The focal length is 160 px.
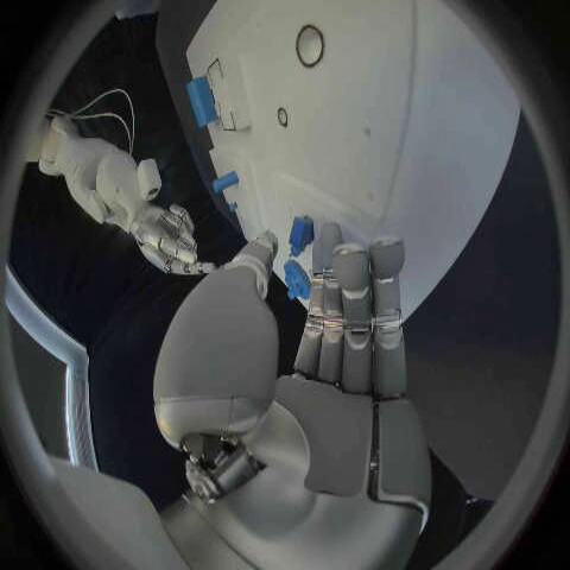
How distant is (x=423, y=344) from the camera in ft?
0.355

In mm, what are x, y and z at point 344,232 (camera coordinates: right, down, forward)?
(47, -33, 120)

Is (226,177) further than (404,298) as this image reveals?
Yes

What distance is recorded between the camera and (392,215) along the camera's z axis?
0.272 feet

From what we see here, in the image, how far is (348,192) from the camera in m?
0.096

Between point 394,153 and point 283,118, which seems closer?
point 394,153

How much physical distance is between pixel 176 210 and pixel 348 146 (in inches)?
11.77

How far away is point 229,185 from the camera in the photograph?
216 mm

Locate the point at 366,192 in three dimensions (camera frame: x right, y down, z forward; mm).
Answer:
(49, -44, 85)

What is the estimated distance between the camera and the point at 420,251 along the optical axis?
0.077m

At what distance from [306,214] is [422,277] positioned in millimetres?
107

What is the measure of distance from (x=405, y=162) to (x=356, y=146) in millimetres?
28

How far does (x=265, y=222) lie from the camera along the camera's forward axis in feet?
0.822

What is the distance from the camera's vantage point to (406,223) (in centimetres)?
7.8

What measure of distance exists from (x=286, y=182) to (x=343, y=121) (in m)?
0.088

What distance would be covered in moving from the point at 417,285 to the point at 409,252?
0.022m

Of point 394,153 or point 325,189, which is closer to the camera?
point 394,153

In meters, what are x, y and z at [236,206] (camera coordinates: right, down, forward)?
(-0.095, -0.122, 0.291)

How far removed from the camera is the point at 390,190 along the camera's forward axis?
0.240ft

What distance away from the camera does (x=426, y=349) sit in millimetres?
106

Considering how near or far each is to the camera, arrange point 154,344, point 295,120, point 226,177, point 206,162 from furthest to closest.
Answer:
point 154,344
point 206,162
point 226,177
point 295,120

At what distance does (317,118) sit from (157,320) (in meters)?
1.075

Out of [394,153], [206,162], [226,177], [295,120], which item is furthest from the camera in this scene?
[206,162]
